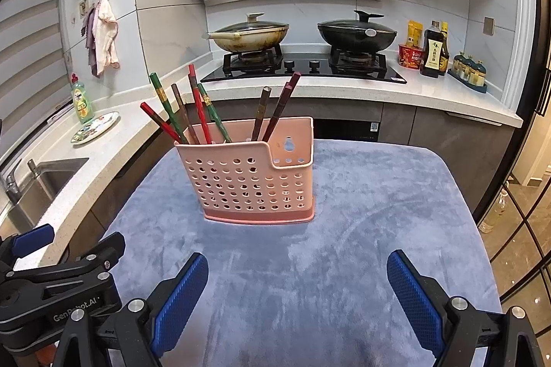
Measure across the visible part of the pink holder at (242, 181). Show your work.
Real size ≈ 15.8 cm
Edge pixels: (243, 119), (247, 223)
Apparent size = √((247 − 243)² + (223 − 119)²) = 104 px
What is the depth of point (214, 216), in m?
0.374
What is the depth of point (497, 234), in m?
1.060
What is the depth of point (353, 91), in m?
0.671
